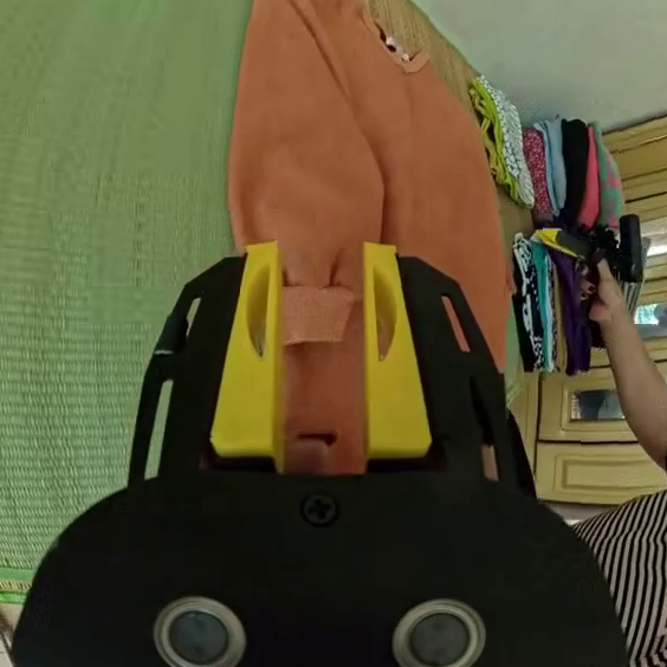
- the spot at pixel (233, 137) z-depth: 27.9 cm.
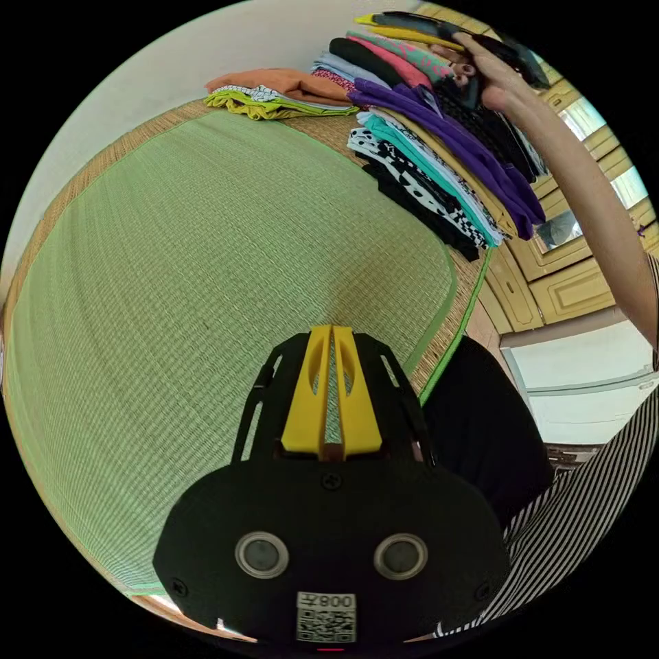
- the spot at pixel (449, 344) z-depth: 26.5 cm.
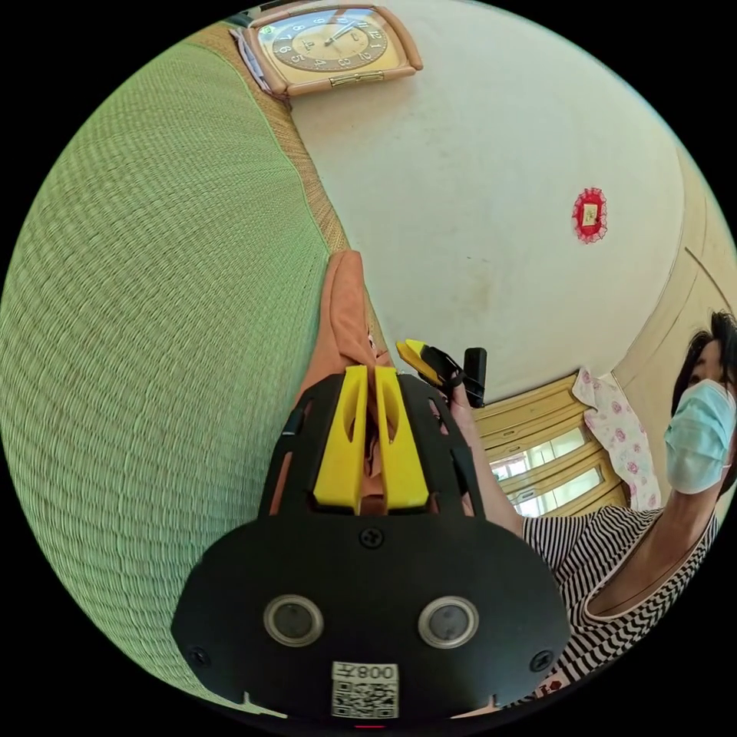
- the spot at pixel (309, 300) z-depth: 30.4 cm.
